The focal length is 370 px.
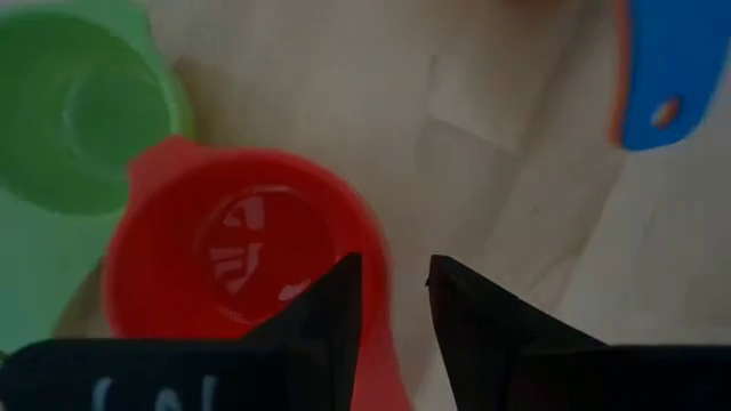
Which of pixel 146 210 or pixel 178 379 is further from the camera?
pixel 146 210

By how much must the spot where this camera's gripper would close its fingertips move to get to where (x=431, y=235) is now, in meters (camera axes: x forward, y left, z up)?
(0.046, -0.017, 0.008)

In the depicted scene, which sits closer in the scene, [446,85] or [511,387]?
[511,387]

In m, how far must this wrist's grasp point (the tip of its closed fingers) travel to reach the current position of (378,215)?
0.046

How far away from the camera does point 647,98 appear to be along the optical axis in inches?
4.45

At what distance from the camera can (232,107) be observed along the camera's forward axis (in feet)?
0.452

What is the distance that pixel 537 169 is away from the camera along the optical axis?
161 millimetres

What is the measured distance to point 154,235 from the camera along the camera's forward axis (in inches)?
4.24

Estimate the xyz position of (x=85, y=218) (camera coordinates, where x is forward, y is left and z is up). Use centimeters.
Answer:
(12.1, 9.3, -0.3)

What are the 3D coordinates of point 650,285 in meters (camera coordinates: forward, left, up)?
(0.177, -0.136, -0.037)

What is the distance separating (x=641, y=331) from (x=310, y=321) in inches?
7.38

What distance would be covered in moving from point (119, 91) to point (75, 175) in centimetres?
3.2

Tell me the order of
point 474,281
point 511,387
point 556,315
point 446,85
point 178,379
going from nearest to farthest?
point 178,379
point 511,387
point 474,281
point 446,85
point 556,315

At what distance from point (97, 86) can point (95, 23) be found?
1.20 inches

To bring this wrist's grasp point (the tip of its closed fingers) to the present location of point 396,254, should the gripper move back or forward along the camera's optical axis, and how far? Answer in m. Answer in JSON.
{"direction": "forward", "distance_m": 0.045}

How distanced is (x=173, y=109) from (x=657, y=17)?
142 millimetres

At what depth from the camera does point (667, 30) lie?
105mm

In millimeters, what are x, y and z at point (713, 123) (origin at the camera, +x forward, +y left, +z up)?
(172, -162, 40)

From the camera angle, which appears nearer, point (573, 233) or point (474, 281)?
point (474, 281)

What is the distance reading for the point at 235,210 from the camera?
0.132 meters

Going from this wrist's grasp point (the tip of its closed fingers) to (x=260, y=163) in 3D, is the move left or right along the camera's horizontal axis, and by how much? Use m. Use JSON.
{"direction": "left", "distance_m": 0.044}

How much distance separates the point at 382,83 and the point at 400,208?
5.0 centimetres

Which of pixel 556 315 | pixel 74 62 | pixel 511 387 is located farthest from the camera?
pixel 556 315

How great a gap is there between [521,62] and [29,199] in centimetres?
18.3

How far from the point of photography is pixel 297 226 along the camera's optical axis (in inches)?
5.42

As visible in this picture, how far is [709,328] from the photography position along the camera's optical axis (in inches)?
7.29

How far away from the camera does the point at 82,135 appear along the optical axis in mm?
127
